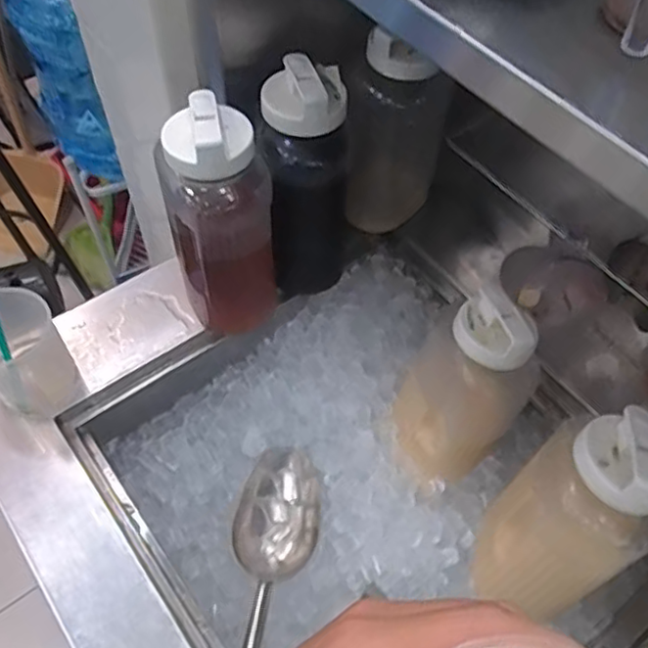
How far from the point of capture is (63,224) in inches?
69.71

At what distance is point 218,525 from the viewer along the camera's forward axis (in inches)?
31.38

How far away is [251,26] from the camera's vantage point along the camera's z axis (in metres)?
0.69

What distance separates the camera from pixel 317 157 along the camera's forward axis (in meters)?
0.65

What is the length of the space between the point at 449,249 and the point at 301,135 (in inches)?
14.76

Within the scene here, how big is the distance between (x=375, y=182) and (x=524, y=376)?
1.034 ft

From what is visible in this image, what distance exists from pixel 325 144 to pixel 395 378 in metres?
0.32

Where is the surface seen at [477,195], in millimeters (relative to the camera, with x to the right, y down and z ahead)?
(212, -178, 882)

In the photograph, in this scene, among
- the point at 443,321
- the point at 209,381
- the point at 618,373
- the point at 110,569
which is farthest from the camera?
the point at 209,381

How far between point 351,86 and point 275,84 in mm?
114

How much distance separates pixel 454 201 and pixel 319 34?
0.31m

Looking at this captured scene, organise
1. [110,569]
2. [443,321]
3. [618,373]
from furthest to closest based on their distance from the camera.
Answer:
[618,373]
[443,321]
[110,569]

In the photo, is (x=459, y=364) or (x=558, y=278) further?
(x=558, y=278)

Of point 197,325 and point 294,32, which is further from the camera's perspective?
point 197,325

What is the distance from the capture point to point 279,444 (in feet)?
2.72

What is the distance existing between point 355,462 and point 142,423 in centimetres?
27.8

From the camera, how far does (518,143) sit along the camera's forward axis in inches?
29.87

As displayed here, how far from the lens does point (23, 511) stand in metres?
0.65

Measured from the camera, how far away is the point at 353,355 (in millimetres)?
841

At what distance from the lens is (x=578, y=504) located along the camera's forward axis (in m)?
0.57

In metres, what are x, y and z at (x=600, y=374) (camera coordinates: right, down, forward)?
(0.337, 0.061, 0.777)

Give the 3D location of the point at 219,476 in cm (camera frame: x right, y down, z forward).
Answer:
(-13.6, 19.8, 83.0)

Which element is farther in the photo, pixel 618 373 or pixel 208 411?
pixel 208 411
